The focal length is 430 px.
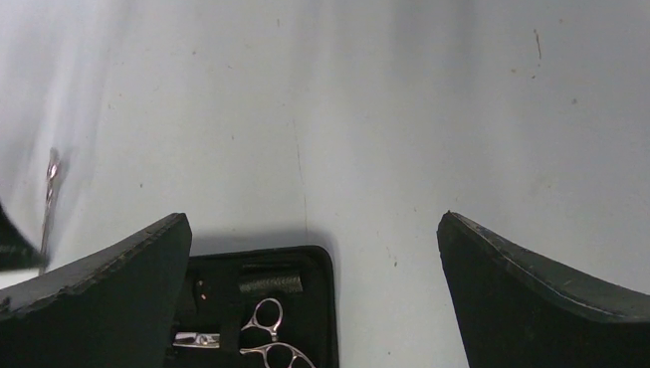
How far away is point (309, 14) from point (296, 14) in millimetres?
15

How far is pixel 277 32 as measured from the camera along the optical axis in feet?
1.398

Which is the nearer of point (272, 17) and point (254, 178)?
point (254, 178)

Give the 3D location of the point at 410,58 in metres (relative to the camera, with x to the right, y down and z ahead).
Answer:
(0.072, -0.106, 0.360)

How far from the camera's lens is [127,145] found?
46.4cm

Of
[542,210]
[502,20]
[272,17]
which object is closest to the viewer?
[542,210]

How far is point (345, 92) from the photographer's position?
375 mm

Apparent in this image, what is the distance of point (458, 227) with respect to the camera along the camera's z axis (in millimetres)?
132

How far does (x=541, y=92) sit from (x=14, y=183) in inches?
23.38

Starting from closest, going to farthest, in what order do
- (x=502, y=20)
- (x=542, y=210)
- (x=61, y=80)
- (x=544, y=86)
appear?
(x=542, y=210), (x=544, y=86), (x=502, y=20), (x=61, y=80)

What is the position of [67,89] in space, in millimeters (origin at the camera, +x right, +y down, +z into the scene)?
(-334, -123, 540)

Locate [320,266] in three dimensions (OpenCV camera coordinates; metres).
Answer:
(-0.004, 0.063, 0.329)

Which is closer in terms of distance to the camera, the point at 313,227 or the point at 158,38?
the point at 313,227

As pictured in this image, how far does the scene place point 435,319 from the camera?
0.296 meters

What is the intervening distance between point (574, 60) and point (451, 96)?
0.290 ft

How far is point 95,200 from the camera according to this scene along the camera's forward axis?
0.460 meters

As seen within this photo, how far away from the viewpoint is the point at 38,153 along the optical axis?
0.525 m

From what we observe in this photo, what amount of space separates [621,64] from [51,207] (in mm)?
566

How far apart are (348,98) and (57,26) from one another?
0.485 m

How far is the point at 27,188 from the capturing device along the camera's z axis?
0.513 meters

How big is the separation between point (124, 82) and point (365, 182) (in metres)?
0.332

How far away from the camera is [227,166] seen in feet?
1.320
